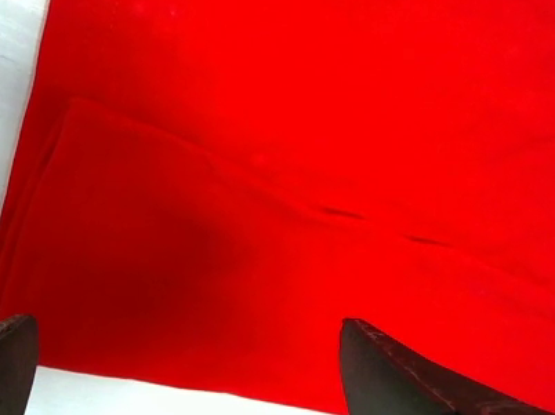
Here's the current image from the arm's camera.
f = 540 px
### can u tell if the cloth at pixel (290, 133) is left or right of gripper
Right, judging by the image.

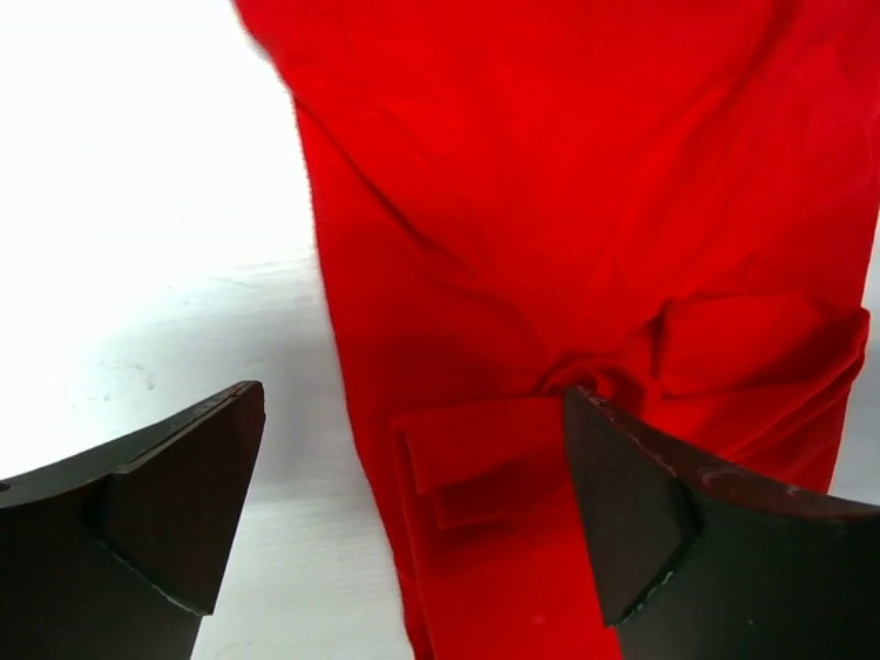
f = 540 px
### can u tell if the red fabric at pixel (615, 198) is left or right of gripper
Right, judging by the image.

